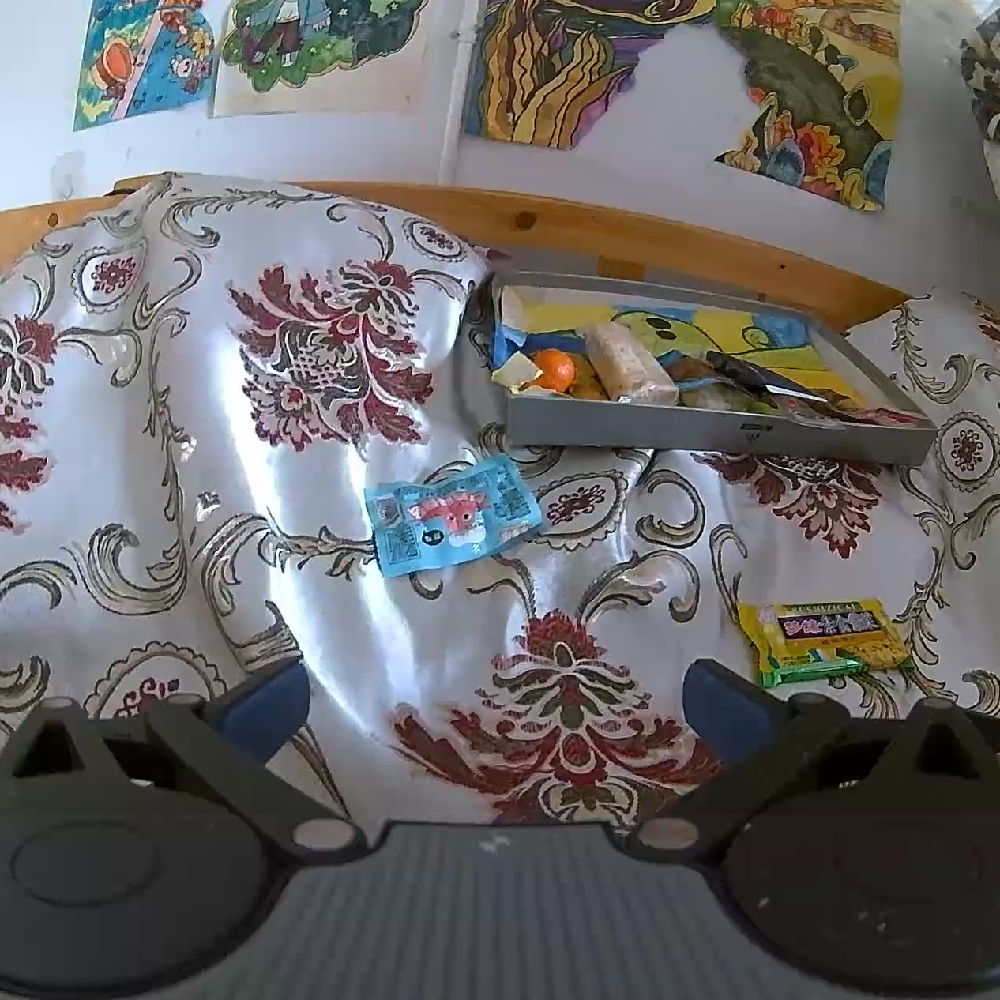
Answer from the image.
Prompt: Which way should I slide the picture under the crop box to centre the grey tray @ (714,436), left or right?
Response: left

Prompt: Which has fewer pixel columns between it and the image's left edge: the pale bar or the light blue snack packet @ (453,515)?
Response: the light blue snack packet

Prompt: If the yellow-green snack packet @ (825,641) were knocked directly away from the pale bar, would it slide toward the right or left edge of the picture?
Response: right

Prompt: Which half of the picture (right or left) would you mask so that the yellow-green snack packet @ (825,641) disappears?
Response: right

